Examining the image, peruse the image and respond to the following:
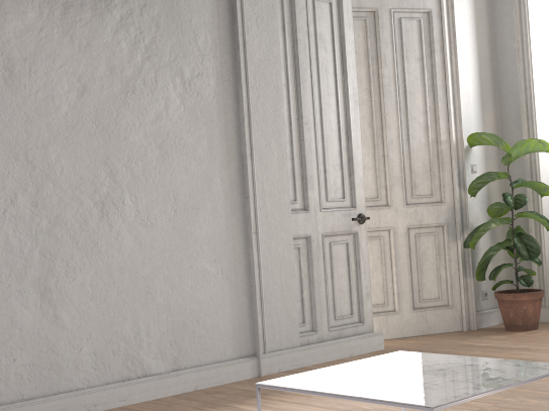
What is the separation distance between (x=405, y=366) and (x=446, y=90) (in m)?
4.30

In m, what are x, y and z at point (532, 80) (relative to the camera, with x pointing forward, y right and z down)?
(7.66, 2.20, -1.07)

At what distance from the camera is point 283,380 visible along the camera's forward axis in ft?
11.2

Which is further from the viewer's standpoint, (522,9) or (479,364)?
(522,9)

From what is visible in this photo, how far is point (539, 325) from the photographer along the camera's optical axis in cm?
743

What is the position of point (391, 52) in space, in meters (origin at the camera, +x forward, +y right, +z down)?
(7.30, 0.95, -1.25)

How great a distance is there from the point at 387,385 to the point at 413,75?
4588 mm

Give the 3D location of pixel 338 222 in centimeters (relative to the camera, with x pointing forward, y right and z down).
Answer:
(651, 46, 13)

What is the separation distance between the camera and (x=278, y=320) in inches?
238

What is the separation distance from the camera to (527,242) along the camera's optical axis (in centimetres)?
714

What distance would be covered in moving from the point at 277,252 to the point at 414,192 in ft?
5.69

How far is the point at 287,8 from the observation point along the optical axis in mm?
6322

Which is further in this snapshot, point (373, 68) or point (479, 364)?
point (373, 68)

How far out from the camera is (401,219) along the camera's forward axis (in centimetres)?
727

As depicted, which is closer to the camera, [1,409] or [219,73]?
[1,409]

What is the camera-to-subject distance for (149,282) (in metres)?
5.36

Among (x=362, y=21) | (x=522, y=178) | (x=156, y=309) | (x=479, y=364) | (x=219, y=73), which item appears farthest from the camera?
(x=522, y=178)

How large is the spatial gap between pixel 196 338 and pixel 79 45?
6.26 ft

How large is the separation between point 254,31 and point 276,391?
2395 mm

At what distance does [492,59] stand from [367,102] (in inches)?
56.1

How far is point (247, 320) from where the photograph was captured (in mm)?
5855

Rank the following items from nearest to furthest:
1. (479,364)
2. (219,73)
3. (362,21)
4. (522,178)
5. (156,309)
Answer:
(479,364)
(156,309)
(219,73)
(362,21)
(522,178)

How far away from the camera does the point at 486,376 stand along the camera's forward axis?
3.23m
